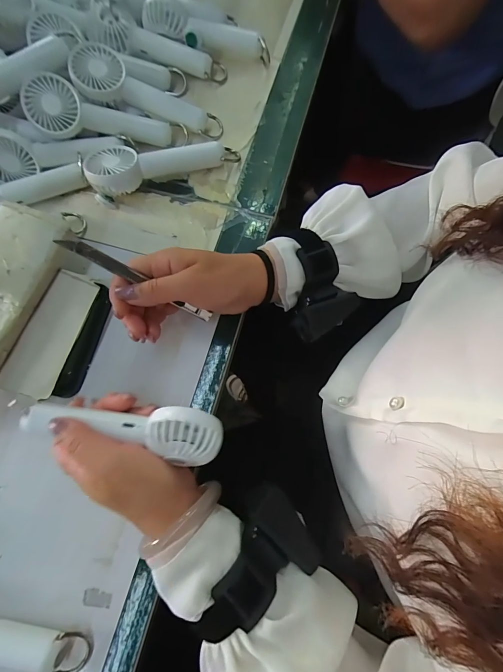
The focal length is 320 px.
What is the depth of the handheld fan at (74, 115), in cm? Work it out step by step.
Endpoints: (25, 83), (169, 146)
Real size ≈ 17.2 cm
Apparent size = sqrt((169 - 25)^2 + (146 - 83)^2) = 157 px
Depth = focal length * real size / apparent size = 320 * 17.2 / 157 = 35.1 cm
